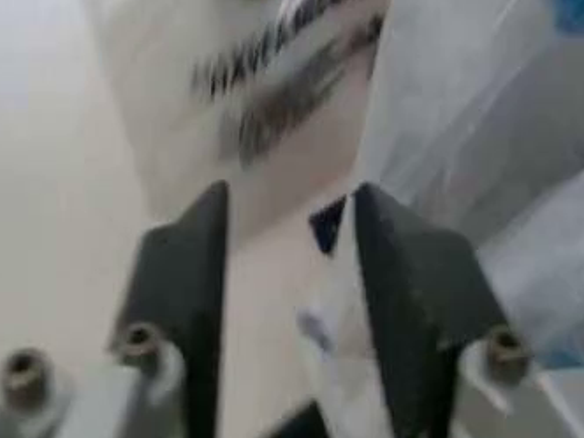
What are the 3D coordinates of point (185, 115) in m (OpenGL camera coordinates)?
(-0.086, 0.063, -0.458)

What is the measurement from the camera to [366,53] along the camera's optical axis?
1.664 feet

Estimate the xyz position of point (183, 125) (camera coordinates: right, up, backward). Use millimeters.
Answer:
(-88, 57, -461)

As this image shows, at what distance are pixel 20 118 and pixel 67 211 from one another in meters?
0.067

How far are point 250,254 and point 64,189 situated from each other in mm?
174

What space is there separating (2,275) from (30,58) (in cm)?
13.6

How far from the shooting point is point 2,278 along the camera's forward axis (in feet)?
1.473

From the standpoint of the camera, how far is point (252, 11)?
0.449 metres

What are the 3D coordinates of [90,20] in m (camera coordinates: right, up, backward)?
(-0.150, 0.111, -0.417)

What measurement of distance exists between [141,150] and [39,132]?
79 millimetres

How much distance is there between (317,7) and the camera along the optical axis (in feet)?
1.549

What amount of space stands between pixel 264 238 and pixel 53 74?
8.52 inches

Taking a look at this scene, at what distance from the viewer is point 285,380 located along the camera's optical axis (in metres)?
0.601

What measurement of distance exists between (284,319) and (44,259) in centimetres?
23.3

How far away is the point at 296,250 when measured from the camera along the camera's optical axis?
1.823ft

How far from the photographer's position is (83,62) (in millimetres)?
424

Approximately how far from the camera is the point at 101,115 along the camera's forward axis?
441 mm

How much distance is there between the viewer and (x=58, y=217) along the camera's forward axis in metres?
0.453
